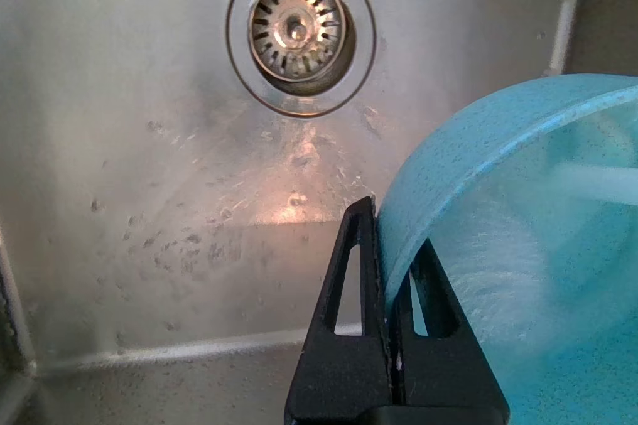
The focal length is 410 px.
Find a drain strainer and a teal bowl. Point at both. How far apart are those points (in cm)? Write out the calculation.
Drain strainer: at (298, 26), depth ≈ 31.0 cm
Teal bowl: at (596, 272), depth ≈ 17.7 cm
Gap across the image ≈ 22.5 cm
Depth gap = 31.0 - 17.7 = 13.3 cm
Straight-line distance = √(gap across the image² + depth gap²) = √(22.5² + 13.3²) = 26.1 cm
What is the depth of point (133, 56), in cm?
28.9
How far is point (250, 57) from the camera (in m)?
0.309
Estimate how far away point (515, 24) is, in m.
0.357
